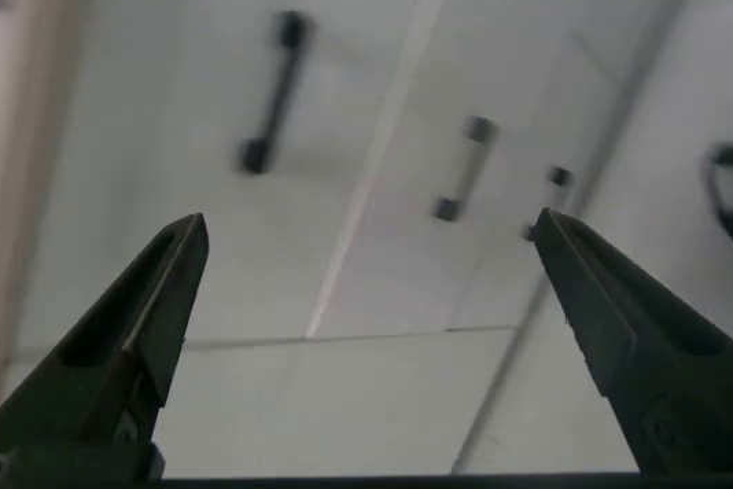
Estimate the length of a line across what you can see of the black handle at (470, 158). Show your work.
True size: about 11.1 cm
Endpoints: (446, 220), (487, 119)
Size in pixels = sqrt((487 - 446)^2 + (220 - 119)^2) = 109 px
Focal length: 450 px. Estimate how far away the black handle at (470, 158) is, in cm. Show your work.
Distance = focal length * true size / size in pixels = 450 * 11.1 / 109 = 45.8 cm
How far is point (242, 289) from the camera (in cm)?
34.9
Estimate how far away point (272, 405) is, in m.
0.417
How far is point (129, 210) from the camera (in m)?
0.276
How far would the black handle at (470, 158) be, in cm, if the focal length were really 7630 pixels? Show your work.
Distance = focal length * true size / size in pixels = 7630 * 11.1 / 109 = 777.0 cm
